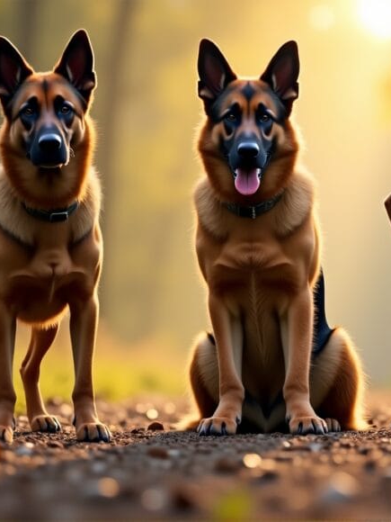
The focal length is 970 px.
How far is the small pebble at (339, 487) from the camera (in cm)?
315.6
